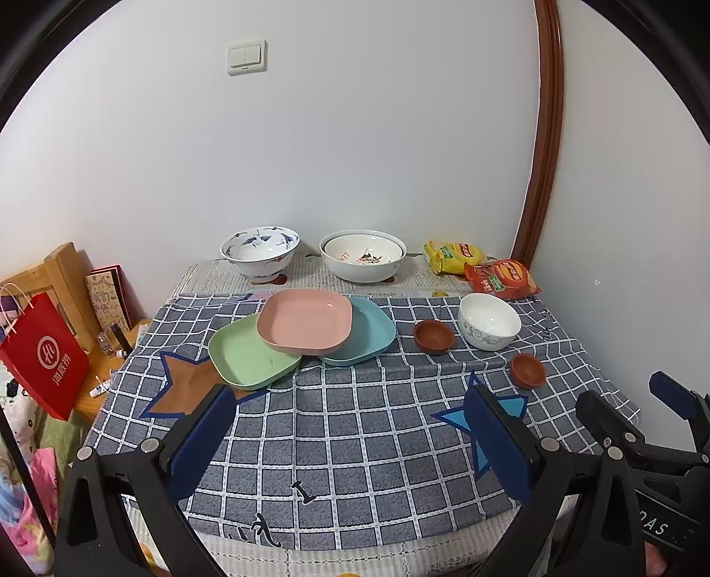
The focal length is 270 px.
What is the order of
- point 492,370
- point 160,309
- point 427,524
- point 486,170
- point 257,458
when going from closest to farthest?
point 427,524 → point 257,458 → point 492,370 → point 160,309 → point 486,170

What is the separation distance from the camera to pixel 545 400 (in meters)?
0.348

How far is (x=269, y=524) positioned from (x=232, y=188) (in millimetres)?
670

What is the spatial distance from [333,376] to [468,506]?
0.254 meters

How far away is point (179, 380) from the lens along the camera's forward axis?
346 mm

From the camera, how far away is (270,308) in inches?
17.32

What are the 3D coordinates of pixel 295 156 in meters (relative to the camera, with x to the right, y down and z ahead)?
(-0.129, -0.355, 0.559)

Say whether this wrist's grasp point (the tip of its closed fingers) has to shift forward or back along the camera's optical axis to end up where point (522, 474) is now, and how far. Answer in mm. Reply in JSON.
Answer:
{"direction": "back", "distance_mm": 72}

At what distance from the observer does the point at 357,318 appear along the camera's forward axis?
1.640ft

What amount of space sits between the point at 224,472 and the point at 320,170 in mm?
624

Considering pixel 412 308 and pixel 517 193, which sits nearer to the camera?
pixel 412 308

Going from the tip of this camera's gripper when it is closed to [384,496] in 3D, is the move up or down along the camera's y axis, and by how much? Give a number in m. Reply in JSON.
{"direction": "down", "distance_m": 0.177}

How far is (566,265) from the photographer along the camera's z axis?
0.584 m

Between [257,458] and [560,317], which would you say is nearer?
[257,458]

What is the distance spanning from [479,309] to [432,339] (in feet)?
0.407

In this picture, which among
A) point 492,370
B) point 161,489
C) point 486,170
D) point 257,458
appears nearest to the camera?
point 161,489

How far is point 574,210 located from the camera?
0.519 meters

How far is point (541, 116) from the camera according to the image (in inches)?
19.42

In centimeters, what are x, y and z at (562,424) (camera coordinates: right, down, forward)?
(33.7, 18.3, 30.7)

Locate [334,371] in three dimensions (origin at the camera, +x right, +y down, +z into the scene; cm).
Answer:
(-2.2, 9.0, 38.0)

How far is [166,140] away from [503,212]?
95.7 cm

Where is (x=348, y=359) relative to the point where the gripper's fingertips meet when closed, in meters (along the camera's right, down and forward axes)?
(-0.002, 0.038, 0.256)

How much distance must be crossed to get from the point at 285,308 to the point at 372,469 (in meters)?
0.293

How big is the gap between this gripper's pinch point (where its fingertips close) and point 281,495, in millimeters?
223

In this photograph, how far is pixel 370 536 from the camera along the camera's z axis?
213 millimetres

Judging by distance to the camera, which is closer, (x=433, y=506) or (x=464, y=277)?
(x=433, y=506)

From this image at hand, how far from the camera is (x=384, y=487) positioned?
0.861 feet
